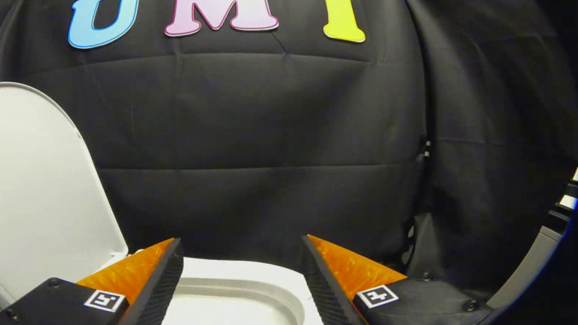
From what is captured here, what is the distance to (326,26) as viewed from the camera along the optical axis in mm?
669

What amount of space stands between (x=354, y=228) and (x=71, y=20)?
1.363 m

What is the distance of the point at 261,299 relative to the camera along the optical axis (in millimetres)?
410

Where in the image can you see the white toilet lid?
(24, 188)

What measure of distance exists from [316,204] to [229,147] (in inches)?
13.46

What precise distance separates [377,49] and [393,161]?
1.492ft

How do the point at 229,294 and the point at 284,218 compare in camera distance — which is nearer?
the point at 229,294

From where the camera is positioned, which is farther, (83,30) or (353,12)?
(353,12)

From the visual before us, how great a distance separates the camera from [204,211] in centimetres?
66.5

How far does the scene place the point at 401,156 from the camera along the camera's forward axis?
2.636ft

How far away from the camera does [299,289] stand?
0.371 metres

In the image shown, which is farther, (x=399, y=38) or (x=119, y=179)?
(x=399, y=38)

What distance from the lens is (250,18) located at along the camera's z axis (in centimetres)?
60.7

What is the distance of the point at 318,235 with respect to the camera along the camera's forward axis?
2.552ft

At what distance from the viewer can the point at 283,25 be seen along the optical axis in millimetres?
636

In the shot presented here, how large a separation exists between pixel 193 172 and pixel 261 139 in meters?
0.223

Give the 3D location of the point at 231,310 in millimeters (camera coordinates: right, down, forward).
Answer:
(-97, 354, 393)

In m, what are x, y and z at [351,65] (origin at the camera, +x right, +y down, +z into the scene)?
(0.220, -0.354, 0.711)
